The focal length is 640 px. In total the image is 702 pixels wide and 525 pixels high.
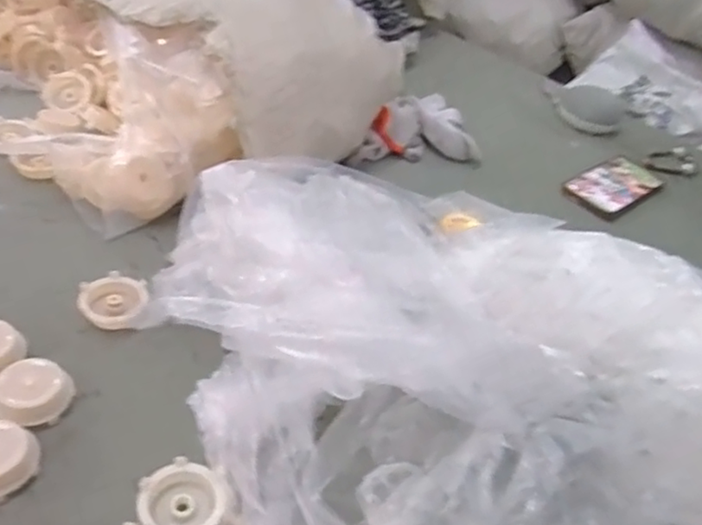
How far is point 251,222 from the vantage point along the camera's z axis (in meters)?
0.450

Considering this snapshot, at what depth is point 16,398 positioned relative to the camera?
1.477 ft

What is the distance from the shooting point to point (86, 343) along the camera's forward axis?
0.526 m

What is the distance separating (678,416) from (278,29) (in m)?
0.544

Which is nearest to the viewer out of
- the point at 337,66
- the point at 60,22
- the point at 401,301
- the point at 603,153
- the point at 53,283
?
the point at 401,301

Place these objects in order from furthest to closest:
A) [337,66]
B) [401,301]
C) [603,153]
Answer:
[603,153]
[337,66]
[401,301]

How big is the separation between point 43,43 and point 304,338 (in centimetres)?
62.1

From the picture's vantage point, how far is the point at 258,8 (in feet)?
2.406

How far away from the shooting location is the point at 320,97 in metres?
0.695

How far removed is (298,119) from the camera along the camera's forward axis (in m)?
0.684

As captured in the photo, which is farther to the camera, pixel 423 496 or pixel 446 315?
pixel 446 315

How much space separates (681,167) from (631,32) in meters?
1.913

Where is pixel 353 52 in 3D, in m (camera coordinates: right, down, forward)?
(0.002, -0.241, 0.737)

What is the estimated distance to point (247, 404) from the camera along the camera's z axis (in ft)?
1.471

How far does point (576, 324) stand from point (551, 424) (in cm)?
11.7

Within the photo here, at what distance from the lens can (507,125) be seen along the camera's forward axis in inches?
40.66

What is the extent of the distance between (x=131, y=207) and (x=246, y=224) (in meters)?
0.233

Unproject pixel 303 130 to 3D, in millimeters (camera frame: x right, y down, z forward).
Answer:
(-51, -141, 688)

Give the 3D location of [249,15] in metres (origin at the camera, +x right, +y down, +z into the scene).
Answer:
(-0.113, -0.276, 0.718)

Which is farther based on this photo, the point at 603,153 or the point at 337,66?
the point at 603,153

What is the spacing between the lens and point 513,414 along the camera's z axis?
17.36 inches

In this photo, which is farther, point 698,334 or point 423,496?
point 698,334

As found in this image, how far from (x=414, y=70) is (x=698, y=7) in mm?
1975
